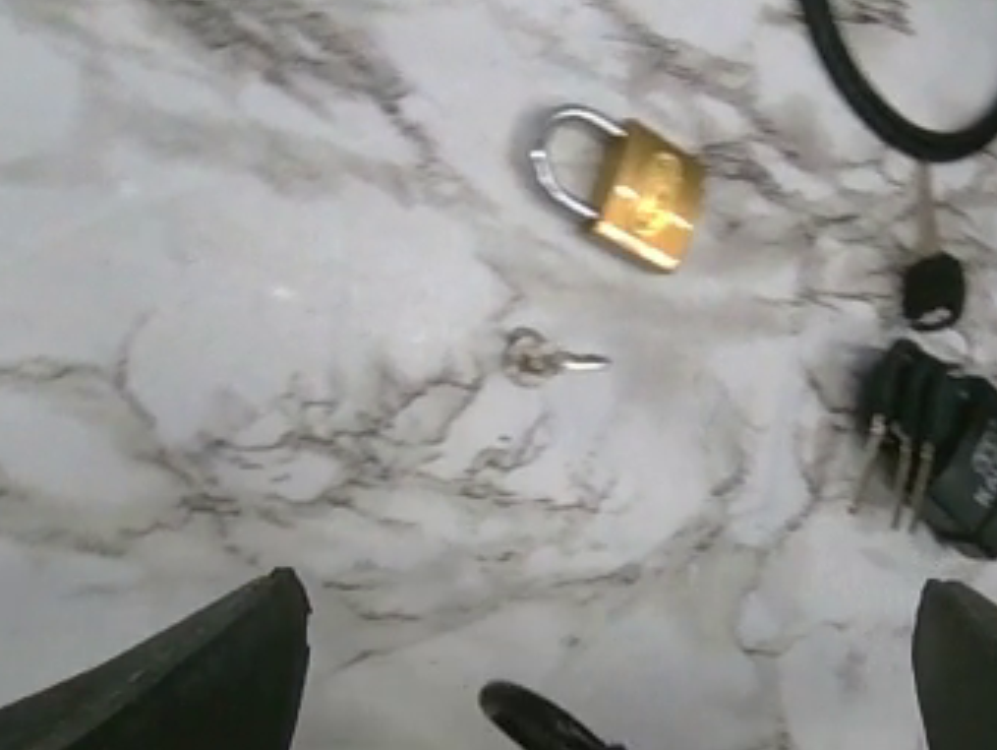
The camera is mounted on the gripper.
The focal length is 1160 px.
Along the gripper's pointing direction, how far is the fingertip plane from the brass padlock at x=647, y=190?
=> Roughly 7.8 in
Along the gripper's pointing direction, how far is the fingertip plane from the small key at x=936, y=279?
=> Roughly 9.4 in
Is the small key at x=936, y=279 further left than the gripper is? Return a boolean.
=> False
